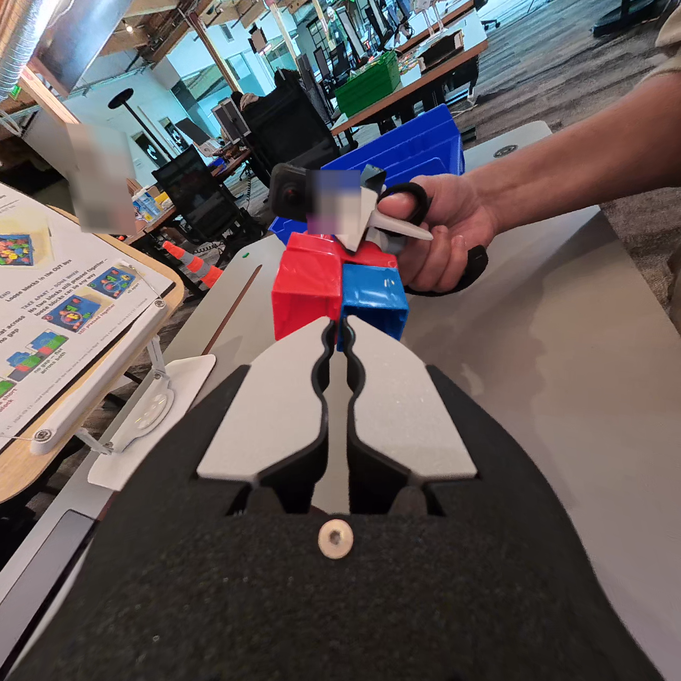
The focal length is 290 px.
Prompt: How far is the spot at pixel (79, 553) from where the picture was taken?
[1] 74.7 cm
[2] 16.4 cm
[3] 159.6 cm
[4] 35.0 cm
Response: 4

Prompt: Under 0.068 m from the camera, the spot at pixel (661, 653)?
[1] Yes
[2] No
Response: 2

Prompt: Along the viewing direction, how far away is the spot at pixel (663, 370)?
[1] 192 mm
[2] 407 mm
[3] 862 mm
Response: 1

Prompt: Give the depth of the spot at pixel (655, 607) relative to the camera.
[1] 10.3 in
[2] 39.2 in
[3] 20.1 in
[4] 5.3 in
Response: 4

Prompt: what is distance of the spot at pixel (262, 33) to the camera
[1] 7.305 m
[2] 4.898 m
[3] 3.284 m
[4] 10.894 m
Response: 2

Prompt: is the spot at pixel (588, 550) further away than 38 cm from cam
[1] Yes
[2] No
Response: 2

